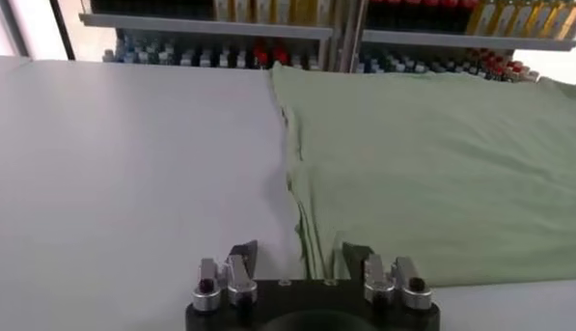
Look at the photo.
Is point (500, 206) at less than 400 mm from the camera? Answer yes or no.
Yes

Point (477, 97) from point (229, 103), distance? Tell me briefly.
As the crow flies, point (477, 97) to point (229, 103) is 384 mm.

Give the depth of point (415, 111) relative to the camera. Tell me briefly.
Point (415, 111) appears at a camera distance of 442 mm.

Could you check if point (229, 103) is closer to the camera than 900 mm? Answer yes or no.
Yes

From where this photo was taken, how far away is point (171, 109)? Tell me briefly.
Seen from the camera, point (171, 109) lies at a depth of 399 mm.

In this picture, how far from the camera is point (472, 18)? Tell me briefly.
Seen from the camera, point (472, 18) lies at a depth of 1229 mm.

